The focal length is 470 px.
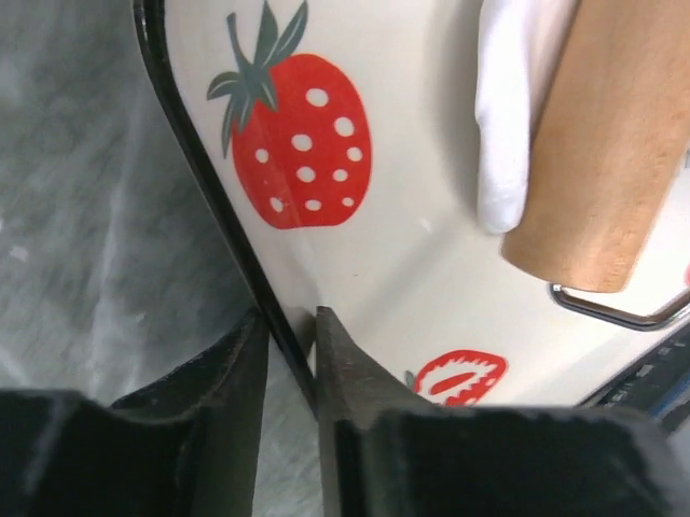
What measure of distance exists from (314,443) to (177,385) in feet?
0.401

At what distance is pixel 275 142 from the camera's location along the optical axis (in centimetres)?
12.5

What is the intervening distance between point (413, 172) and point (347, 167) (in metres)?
0.024

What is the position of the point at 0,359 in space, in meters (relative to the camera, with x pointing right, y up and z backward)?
(-0.091, -0.027, -0.115)

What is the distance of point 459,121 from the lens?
148 mm

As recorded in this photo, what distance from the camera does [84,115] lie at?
0.103m

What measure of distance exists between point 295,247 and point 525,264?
0.074 m

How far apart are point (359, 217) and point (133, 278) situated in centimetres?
7.0

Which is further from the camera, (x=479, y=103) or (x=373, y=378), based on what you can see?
(x=479, y=103)

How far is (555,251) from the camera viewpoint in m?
0.146

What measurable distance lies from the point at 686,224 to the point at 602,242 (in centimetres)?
14.6

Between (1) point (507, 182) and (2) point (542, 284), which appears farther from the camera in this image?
(2) point (542, 284)

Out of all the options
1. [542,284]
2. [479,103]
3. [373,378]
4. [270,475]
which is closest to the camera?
[373,378]

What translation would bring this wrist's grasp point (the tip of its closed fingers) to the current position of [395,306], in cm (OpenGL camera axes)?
(3.6, 0.1, -2.6)

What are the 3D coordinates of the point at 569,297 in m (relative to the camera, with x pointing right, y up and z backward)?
(0.106, -0.019, -0.227)

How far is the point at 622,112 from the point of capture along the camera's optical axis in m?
0.130

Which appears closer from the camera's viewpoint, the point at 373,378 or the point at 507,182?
the point at 373,378

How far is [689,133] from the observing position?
0.439ft

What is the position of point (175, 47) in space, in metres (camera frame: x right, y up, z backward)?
(-0.040, 0.050, -0.106)

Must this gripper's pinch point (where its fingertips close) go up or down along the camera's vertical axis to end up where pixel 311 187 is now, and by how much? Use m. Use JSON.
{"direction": "up", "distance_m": 0.039}

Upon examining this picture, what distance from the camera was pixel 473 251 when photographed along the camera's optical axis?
179mm

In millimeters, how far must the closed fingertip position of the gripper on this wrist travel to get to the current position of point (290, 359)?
22

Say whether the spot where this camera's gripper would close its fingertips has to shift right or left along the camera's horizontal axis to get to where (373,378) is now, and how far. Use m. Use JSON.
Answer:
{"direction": "right", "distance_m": 0.023}

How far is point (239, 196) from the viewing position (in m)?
0.127

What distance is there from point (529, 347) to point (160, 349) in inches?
6.76

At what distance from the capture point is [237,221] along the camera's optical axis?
0.131m

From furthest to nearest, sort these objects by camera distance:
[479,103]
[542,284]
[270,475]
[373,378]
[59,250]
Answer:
1. [542,284]
2. [270,475]
3. [479,103]
4. [59,250]
5. [373,378]
